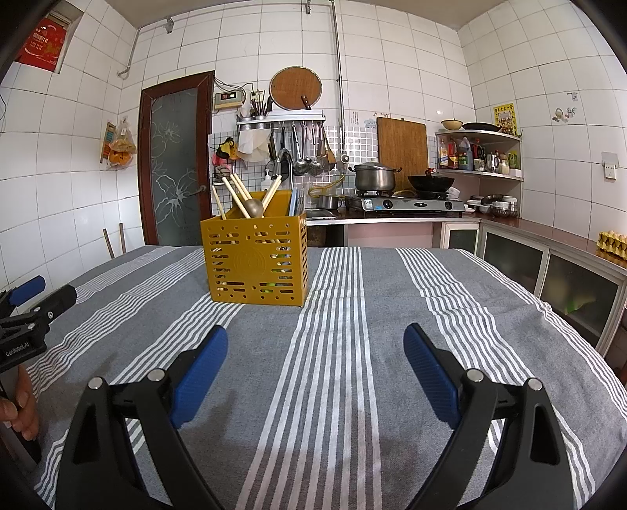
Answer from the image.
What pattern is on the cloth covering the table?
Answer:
White stripes on grey
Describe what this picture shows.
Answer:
A yellow basket holding utensils stands on a cloth-covered table in a white-tiled kitchen, with black and blue gripper fingers in the foreground.
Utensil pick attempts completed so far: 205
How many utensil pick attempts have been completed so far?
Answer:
So far, 205 utensil pick attempts have been completed.
From the camera, how far is the point at (352, 228)? Tell me briefly.
Answer:
The depth of the point at (352, 228) is 117.4cm.
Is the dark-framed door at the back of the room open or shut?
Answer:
Shut
Between the point at (164, 260) and the ladle at (253, 208), which is at greater depth? Use a full sentence.
Answer:
Checking the point at (164, 260) against the ladle at (253, 208), the farther from the camera turns out to be the point at (164, 260).
